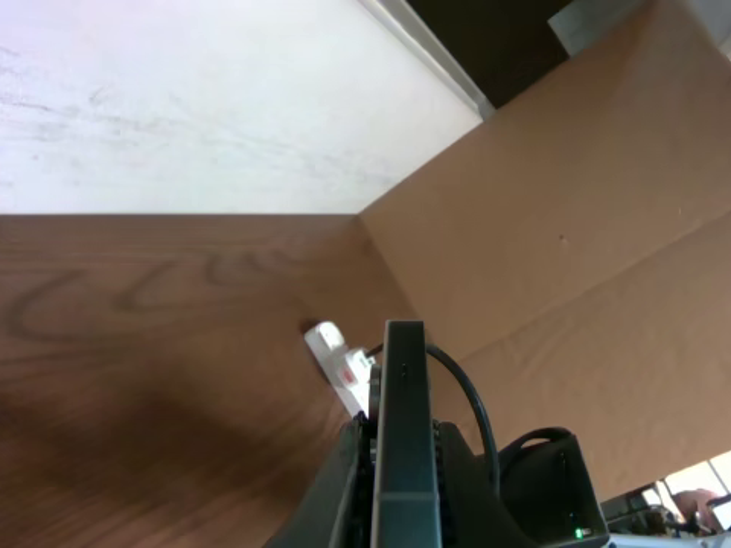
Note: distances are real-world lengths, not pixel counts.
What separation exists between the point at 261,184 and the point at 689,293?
0.796 m

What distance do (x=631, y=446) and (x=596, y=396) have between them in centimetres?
12.2

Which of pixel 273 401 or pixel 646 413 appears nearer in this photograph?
pixel 273 401

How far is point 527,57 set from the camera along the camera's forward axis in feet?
3.229

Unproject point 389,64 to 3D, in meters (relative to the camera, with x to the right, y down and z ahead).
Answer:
(0.030, -0.258, 0.610)

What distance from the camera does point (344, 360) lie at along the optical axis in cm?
71.8

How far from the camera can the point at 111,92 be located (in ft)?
1.352

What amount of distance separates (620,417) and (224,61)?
95.1 cm

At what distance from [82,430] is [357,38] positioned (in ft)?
1.470

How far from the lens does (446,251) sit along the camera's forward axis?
1091mm

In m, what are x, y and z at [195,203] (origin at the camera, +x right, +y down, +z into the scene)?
(-0.221, -0.093, 0.678)

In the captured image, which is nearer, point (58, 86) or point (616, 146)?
point (58, 86)

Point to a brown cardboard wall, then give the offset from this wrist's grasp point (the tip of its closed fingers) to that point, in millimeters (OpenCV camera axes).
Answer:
(641, 242), offset (527, -95, 812)

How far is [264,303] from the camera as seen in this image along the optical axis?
2.340ft

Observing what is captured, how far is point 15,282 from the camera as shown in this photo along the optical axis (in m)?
0.456

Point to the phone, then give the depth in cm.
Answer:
(405, 426), 8.3 cm

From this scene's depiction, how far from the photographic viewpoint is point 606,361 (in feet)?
3.144

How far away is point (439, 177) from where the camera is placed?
1082 millimetres

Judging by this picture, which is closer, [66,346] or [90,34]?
[90,34]
